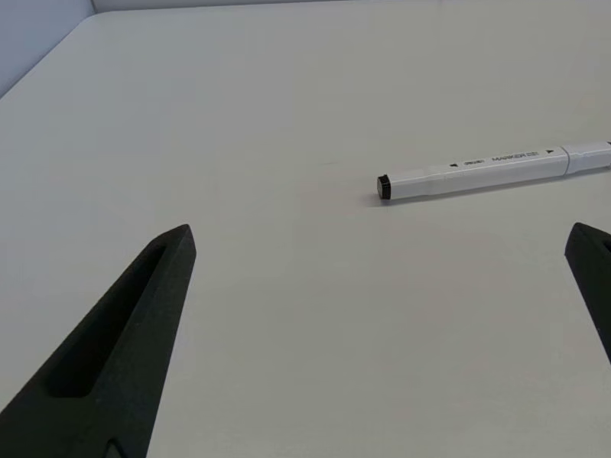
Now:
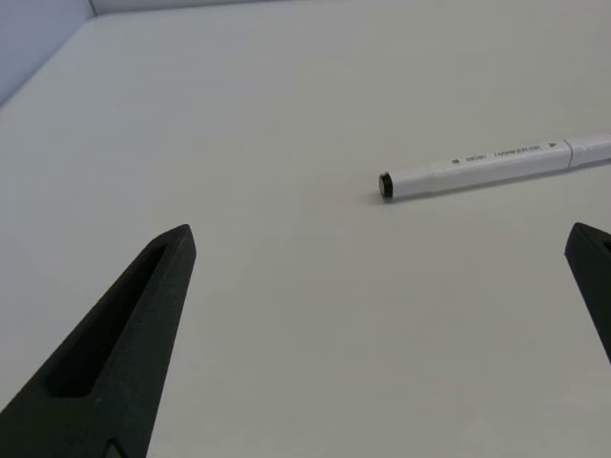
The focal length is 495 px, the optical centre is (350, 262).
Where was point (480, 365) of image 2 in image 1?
[478, 368]
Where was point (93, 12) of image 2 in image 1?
[93, 9]
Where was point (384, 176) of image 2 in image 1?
[382, 178]
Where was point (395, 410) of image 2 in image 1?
[393, 412]
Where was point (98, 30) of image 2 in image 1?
[97, 26]
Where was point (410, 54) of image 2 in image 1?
[409, 58]
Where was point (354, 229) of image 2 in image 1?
[353, 231]
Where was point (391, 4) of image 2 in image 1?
[390, 8]
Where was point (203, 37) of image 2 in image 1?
[202, 37]
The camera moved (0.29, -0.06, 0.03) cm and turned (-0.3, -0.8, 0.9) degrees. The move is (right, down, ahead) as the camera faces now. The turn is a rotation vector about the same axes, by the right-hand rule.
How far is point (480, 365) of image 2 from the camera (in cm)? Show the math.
Same point in image 1: (478, 368)
Lens distortion: small
Without the rotation = (478, 368) rotated by (0.3, 0.8, -0.9) degrees = (487, 364)
Shift in x = 487 - 480 = 7 px, too small to triangulate
Depth by eye ≈ 20.6 cm
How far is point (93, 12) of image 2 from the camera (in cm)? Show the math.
Same point in image 1: (93, 9)
Lens distortion: small
Without the rotation = (93, 9) rotated by (0.3, 0.8, -0.9) degrees = (97, 12)
Shift in x = 97 - 93 = 4 px, too small to triangulate
Depth by eye ≈ 58.4 cm
